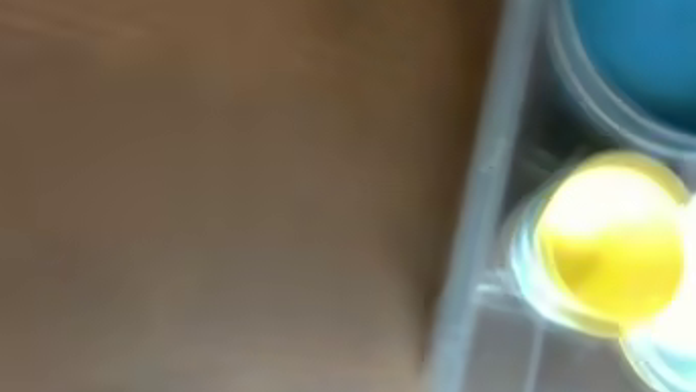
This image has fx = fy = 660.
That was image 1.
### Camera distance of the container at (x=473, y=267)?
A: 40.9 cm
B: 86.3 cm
A

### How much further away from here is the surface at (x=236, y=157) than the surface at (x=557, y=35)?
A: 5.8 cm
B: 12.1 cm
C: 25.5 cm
A

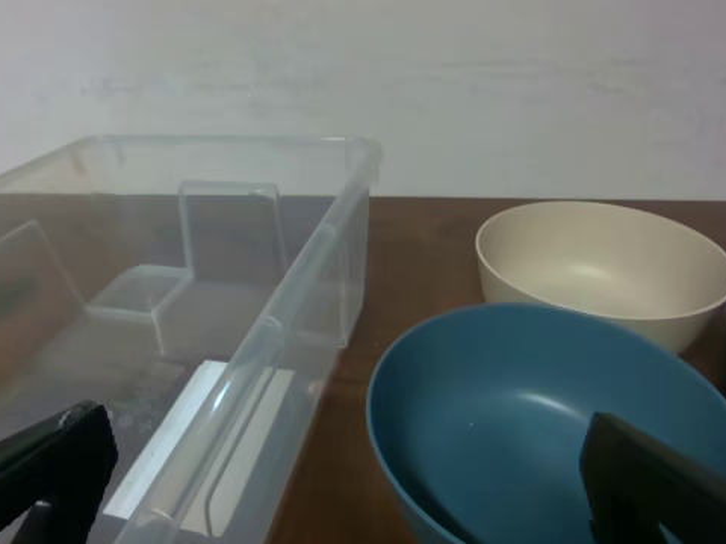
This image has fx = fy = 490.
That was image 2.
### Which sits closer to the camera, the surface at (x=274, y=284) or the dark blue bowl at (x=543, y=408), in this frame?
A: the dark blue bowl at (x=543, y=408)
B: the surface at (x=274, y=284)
A

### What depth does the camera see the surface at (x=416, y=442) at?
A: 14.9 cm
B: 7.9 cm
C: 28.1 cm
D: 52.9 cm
C

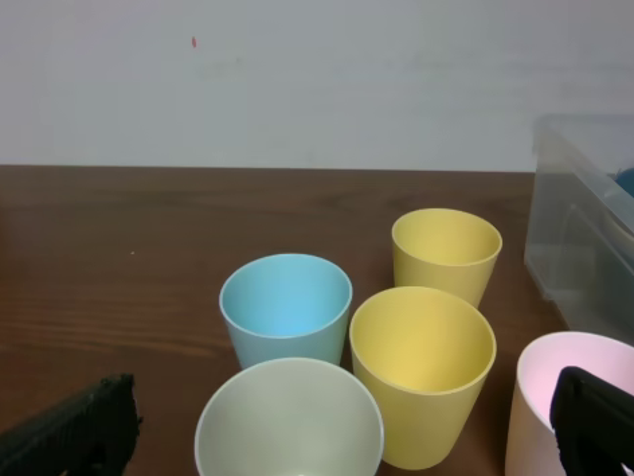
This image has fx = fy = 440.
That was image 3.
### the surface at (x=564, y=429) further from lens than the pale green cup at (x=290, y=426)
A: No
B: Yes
A

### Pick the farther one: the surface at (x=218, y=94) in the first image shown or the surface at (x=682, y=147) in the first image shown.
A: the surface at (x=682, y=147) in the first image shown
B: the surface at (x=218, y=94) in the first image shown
B

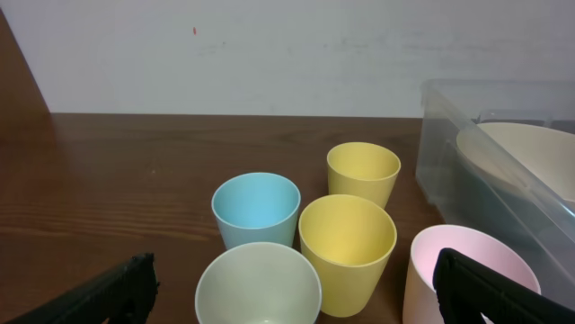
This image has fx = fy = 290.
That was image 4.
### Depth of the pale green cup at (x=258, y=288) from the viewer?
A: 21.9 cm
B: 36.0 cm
A

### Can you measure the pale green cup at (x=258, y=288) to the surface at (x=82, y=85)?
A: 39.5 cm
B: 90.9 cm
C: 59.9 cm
C

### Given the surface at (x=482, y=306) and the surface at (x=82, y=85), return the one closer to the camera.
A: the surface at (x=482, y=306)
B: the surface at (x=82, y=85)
A

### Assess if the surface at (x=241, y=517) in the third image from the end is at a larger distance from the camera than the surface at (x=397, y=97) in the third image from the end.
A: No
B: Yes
A

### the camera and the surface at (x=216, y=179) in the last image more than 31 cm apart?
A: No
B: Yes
B

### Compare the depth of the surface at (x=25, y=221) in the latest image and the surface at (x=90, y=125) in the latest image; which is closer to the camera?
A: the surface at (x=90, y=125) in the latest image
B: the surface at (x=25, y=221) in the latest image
B

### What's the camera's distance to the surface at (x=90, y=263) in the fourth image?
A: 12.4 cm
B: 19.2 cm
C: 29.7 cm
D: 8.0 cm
C

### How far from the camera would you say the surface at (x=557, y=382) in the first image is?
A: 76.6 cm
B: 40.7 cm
B

